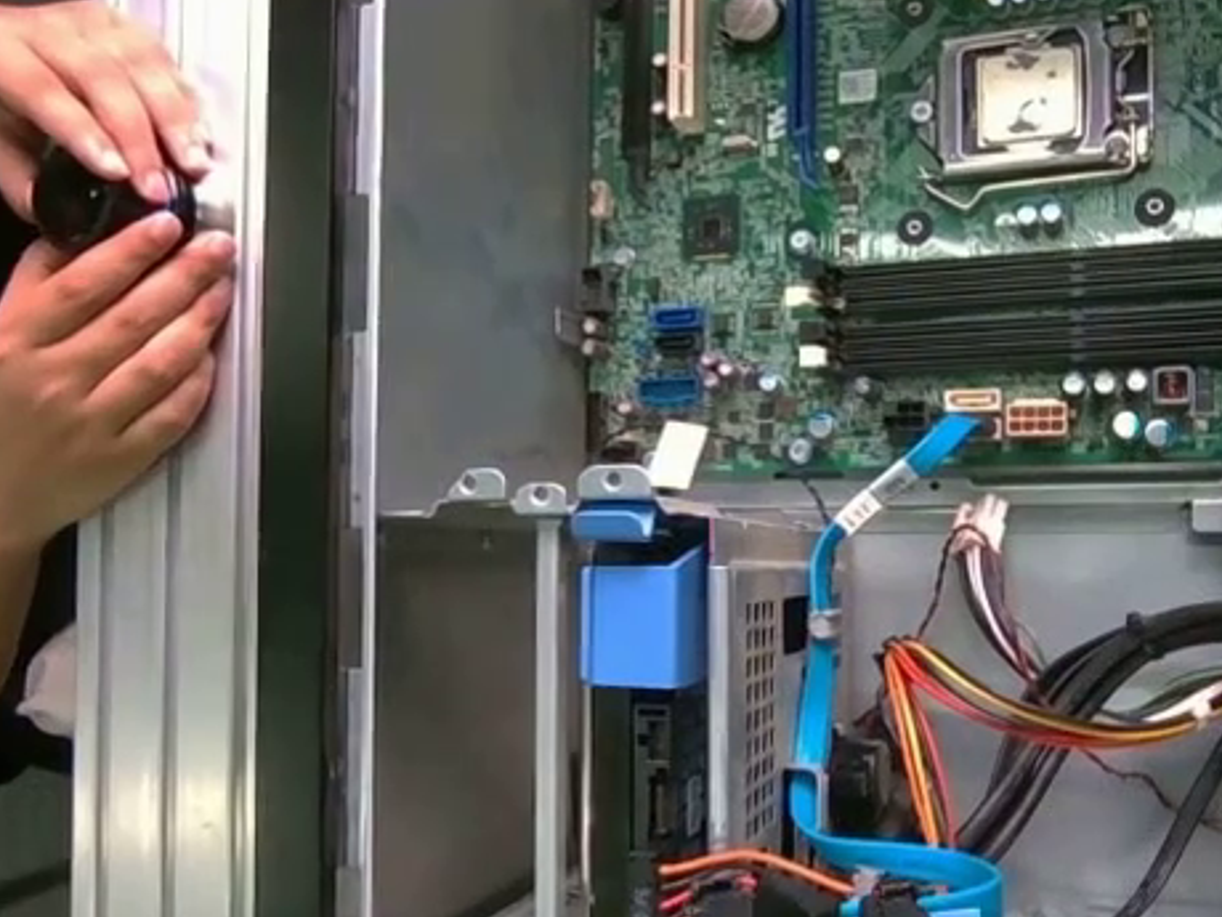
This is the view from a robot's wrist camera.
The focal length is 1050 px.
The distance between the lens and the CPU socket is 33.7 cm.
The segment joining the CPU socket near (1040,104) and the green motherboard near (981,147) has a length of 2.2 cm.
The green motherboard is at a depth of 34.4 cm.
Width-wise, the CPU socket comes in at 6.8 cm.
